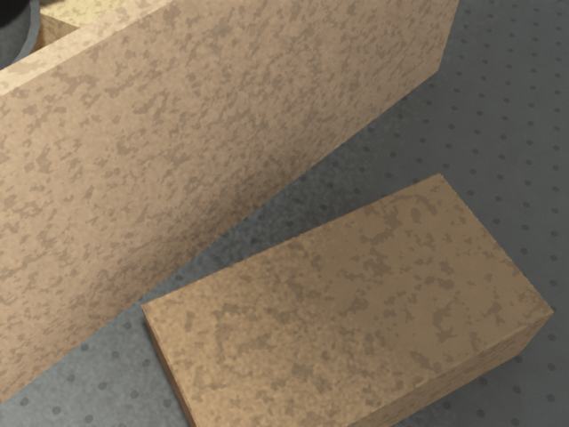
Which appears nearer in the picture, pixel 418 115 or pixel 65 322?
pixel 65 322

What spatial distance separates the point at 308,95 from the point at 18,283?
121 mm

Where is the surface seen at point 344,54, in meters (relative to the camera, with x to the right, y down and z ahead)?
(0.022, -0.059, 0.248)

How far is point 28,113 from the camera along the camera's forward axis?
0.511ft

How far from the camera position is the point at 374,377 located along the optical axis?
0.656ft

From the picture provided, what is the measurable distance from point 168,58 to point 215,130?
0.042 meters

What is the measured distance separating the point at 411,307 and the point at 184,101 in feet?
0.313

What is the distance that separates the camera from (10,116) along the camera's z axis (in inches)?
6.00

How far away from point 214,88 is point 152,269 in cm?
7.8

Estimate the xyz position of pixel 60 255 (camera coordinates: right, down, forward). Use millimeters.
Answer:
(-67, 13, 200)

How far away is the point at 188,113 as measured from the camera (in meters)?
0.201

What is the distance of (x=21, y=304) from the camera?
0.201 metres

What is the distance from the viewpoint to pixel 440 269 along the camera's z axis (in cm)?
22.1

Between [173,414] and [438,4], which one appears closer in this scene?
[173,414]

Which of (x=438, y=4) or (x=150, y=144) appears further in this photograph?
(x=438, y=4)

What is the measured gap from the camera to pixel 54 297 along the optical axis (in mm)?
211

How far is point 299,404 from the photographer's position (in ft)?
0.639
